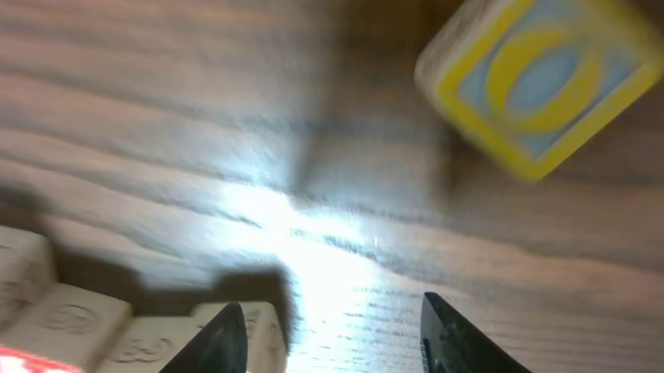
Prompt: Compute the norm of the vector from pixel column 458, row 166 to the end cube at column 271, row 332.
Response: around 83 mm

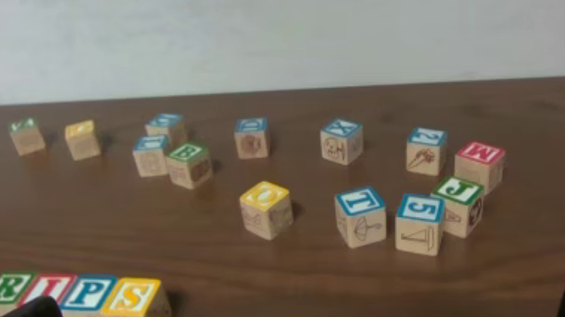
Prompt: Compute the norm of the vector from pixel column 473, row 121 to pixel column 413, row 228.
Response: around 221 mm

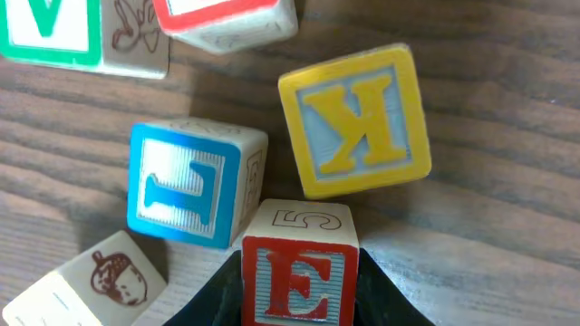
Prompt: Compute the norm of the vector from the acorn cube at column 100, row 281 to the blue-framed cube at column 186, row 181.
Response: around 55 mm

